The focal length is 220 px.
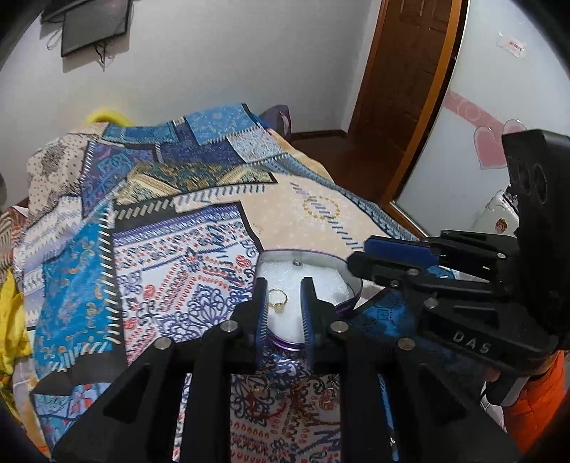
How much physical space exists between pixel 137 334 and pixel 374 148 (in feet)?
6.932

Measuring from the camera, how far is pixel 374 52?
1.347m

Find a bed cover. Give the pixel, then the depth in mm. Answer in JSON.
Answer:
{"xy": [171, 256], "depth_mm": 211}

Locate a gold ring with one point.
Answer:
(277, 300)

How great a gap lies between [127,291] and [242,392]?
14.9 centimetres

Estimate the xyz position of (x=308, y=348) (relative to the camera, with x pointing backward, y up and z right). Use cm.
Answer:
(-7.5, -4.5, 0.9)

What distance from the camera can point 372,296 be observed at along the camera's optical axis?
21.0 centimetres

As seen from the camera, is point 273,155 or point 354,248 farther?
point 273,155

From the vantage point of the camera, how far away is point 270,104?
4.737 feet

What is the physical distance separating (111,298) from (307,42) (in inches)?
70.75

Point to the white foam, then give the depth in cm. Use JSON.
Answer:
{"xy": [321, 281], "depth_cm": 20.0}

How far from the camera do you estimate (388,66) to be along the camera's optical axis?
1.319 m

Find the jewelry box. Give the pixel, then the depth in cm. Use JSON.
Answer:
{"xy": [351, 290], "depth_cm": 18.5}

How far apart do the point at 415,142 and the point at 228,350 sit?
121.1cm

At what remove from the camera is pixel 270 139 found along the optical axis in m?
0.606

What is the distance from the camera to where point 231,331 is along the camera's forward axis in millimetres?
77

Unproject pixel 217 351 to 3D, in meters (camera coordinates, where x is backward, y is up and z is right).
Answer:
(-0.065, -0.042, -0.024)

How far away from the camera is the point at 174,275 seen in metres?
0.198

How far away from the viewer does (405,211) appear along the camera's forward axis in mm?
1181

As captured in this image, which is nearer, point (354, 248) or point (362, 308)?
point (362, 308)
